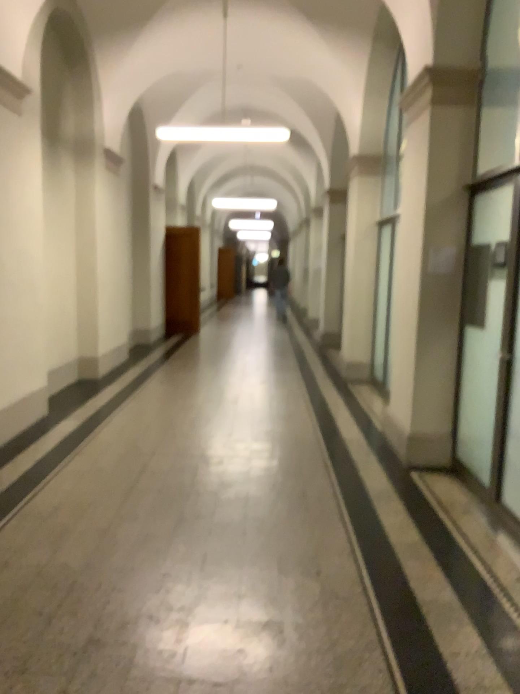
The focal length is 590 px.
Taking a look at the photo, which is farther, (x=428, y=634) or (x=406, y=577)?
(x=406, y=577)

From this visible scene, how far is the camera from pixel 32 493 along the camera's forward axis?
153 inches

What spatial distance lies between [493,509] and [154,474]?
2.32 m

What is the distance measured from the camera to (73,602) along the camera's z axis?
105 inches

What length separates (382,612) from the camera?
8.65 feet

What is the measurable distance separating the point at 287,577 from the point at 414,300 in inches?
103

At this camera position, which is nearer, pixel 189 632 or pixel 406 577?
pixel 189 632

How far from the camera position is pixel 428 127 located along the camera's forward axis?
14.7 ft

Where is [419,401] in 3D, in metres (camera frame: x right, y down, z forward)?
(1.27, 0.45, 4.68)

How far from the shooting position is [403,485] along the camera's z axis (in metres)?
4.22

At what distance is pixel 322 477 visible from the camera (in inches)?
170

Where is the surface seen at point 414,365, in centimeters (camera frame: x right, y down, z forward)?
(123, 17, 471)

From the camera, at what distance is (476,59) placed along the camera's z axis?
436cm

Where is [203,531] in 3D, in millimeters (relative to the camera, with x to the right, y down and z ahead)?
(-335, 1076, 3395)

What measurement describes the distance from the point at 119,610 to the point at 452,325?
318 cm

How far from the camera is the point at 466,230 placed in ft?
15.2

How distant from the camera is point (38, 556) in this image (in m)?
3.07

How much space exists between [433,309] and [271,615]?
2.79m

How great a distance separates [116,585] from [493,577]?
1.88 m

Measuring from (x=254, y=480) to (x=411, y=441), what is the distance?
135 centimetres
